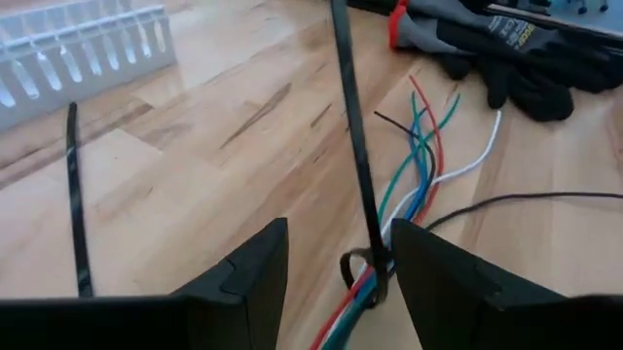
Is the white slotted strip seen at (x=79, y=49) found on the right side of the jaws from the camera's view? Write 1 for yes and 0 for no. 0
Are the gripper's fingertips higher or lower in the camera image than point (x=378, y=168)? lower
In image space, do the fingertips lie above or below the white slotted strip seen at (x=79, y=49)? below
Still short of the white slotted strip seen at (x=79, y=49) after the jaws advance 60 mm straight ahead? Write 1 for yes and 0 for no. 1
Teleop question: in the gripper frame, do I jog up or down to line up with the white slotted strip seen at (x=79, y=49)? up
